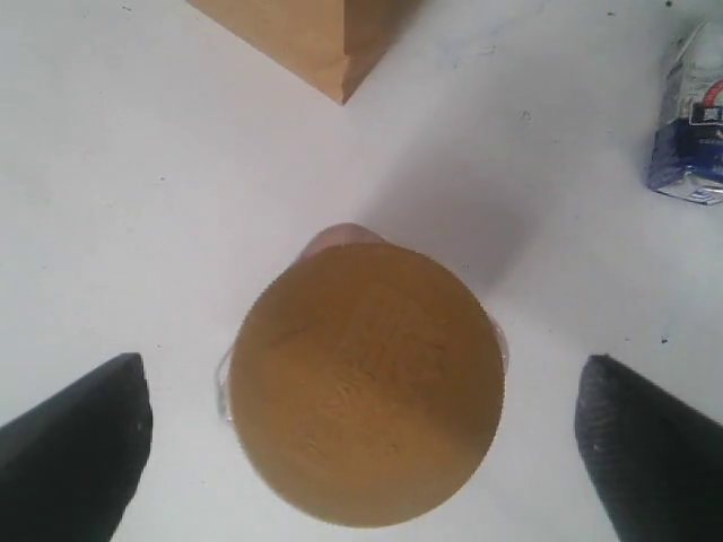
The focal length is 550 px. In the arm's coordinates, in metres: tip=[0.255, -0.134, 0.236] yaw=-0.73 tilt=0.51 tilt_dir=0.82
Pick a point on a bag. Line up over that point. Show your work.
Bag: pixel (330, 42)
Where the gripper would land: (362, 370)
Gap right in the image ≈ -0.014 m
Gap up in the image ≈ 0.163 m
Image right, in the arm's axes = (cos(yaw), sin(yaw)) = (cos(-0.73), sin(-0.73)) = (0.745, -0.667)
Image up, in the arm's axes = (-sin(yaw), cos(yaw)) = (0.667, 0.745)
Move = gap right × image right + gap up × image up = -0.014 × (0.745, -0.667) + 0.163 × (0.667, 0.745) = (0.098, 0.131) m
Target = tip + move = (0.255, -0.134) + (0.098, 0.131) = (0.353, -0.003) m
Distance to move = √(0.098² + 0.131²) = 0.164 m
Lined up already (within 0.02 m)? 0.164 ≥ 0.02, so no
